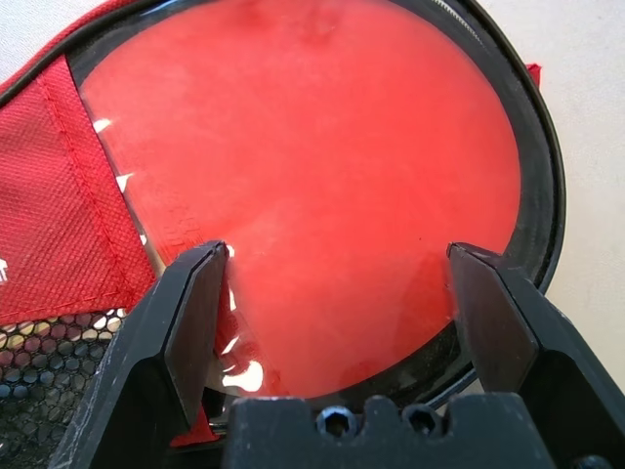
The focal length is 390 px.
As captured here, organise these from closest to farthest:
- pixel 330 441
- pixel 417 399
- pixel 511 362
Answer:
pixel 330 441
pixel 511 362
pixel 417 399

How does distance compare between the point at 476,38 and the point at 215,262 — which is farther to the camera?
the point at 476,38

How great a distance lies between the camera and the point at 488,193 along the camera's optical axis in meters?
0.132

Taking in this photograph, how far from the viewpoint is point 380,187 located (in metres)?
0.127

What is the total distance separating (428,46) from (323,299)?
105mm

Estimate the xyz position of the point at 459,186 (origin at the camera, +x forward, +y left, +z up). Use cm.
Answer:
(13.1, -5.2, 1.7)

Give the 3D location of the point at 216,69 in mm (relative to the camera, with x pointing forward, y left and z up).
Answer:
(132, 32, 57)

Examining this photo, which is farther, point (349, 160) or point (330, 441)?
point (349, 160)

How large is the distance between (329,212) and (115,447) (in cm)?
8.4

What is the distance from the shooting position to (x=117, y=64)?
0.424 feet

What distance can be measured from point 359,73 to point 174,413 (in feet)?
0.398

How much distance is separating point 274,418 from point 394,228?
0.261ft

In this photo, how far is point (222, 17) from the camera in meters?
0.139

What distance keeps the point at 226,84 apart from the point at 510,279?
0.348ft

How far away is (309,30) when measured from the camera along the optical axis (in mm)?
141

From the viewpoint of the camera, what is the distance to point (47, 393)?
0.101 m

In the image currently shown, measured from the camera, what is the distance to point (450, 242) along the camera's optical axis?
0.385 feet

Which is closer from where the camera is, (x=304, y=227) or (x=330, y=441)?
(x=330, y=441)

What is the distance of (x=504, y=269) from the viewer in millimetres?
94

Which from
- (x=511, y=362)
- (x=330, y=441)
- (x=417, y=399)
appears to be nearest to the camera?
(x=330, y=441)

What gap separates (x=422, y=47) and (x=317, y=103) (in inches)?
1.96

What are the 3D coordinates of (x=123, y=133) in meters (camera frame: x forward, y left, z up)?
(0.122, 0.059, 0.032)

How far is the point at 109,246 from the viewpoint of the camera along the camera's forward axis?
4.29 inches
